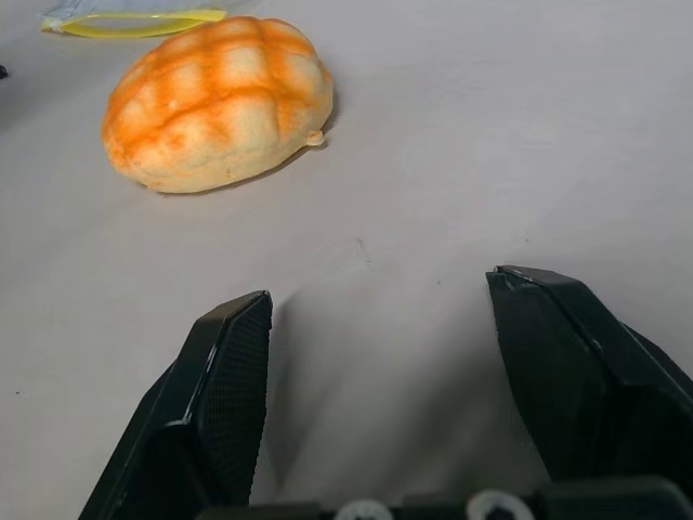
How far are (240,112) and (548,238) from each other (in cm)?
10.2

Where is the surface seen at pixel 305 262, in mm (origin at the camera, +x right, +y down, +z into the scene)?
(-11, 1, 126)

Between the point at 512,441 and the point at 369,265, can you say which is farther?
the point at 369,265

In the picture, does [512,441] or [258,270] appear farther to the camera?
[258,270]

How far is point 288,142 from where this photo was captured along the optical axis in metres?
0.15

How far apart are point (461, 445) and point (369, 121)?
122mm

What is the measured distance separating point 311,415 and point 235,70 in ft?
0.36

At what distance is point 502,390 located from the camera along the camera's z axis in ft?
0.30

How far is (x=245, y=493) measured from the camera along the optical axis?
0.07 metres

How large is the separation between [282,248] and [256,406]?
2.16 inches

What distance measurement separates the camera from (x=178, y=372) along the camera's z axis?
66mm

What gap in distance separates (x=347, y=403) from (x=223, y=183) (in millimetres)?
91

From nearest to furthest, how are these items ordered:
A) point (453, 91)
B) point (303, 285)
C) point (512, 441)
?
point (512, 441) → point (303, 285) → point (453, 91)

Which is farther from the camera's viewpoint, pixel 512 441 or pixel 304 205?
pixel 304 205

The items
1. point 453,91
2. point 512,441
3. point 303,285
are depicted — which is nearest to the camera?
point 512,441

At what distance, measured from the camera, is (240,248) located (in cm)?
13.4

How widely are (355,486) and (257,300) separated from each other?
0.147 ft

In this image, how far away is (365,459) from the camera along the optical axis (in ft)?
0.29

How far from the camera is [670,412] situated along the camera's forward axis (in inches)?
2.26

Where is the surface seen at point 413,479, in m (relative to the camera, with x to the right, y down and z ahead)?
(0.014, 0.045, 0.086)

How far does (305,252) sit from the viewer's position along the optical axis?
0.13m

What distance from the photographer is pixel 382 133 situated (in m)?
0.16

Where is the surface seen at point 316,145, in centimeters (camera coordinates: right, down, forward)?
(-1.0, -4.3, 16.1)
